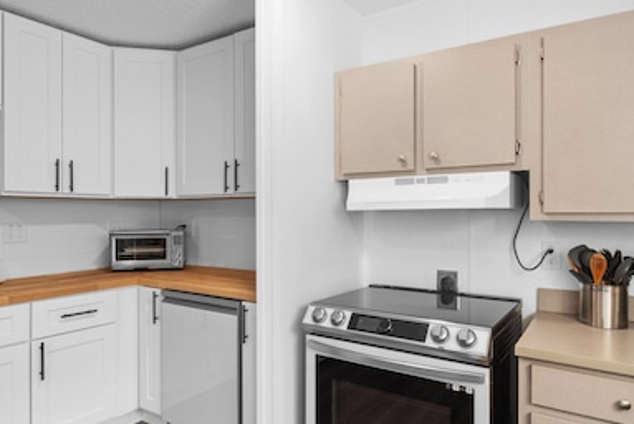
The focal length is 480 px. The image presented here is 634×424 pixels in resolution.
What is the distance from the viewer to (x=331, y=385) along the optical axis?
2077 mm

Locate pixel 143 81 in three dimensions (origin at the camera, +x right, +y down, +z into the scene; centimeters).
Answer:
(-116, -87, 319)

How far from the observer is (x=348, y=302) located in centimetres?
219

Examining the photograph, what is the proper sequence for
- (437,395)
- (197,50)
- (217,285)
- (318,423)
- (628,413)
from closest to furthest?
(628,413), (437,395), (318,423), (217,285), (197,50)

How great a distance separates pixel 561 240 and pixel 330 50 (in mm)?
1460

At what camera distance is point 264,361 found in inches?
85.3

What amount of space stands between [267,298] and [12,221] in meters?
1.87

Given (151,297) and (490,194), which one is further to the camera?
(151,297)

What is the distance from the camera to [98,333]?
2729 millimetres

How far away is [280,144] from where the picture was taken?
7.03 ft

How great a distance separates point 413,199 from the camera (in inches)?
85.3

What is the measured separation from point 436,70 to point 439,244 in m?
0.89

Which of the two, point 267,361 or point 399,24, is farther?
point 399,24

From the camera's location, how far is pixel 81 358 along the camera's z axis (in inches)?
104

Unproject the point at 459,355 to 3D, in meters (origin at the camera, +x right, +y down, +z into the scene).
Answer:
(0.51, 0.51, 1.71)

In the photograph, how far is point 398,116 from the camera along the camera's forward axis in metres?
2.26

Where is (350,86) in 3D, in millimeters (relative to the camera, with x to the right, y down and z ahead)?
(170, -636, 2424)

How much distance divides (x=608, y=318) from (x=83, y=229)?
10.3 feet

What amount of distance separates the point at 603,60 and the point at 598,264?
0.78 meters

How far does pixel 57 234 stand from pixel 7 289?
624 millimetres

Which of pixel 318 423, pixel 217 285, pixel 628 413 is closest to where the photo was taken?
pixel 628 413

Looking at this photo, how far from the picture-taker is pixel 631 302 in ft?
6.55

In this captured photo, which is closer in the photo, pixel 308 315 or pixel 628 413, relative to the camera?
pixel 628 413
